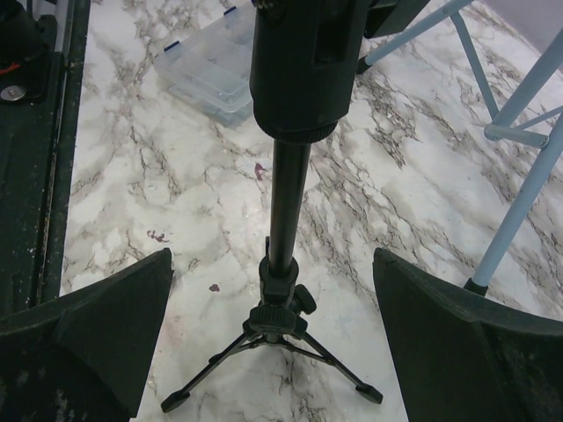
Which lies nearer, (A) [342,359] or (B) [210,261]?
(A) [342,359]

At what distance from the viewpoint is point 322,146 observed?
428 mm

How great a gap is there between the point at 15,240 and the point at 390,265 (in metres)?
0.376

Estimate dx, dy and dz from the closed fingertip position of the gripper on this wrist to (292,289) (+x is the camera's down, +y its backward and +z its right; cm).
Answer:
(1.7, -1.6, 1.0)

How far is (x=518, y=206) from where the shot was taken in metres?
0.283

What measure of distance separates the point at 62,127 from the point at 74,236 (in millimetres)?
172

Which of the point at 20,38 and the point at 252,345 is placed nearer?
the point at 252,345

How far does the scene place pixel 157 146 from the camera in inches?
16.31

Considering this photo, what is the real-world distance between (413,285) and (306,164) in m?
0.048

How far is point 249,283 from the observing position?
1.080 ft

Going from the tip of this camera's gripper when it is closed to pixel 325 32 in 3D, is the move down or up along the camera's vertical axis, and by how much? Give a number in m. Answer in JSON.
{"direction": "up", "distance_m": 0.051}

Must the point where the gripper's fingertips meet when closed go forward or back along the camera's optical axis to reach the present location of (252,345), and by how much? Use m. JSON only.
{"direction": "forward", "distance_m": 0.117}

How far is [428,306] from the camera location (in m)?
0.091

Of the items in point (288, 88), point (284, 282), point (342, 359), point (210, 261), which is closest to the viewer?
point (288, 88)

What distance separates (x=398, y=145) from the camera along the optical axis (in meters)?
0.435

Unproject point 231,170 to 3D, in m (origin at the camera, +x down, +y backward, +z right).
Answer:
(-0.049, -0.400, -0.061)

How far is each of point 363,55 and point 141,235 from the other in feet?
1.382

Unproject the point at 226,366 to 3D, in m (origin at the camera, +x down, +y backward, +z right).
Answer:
(0.128, -0.289, -0.049)

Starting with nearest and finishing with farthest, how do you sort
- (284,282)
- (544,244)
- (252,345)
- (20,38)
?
(284,282) → (252,345) → (544,244) → (20,38)

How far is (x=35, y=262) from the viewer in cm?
33.1

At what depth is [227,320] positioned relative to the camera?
309 millimetres

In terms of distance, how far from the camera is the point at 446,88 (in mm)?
501

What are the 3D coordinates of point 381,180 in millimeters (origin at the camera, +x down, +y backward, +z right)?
(-39, -404, 114)

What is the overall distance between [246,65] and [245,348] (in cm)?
37.4

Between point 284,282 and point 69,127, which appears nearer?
point 284,282

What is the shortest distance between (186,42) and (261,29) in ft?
1.516

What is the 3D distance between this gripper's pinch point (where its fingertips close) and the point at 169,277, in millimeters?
44
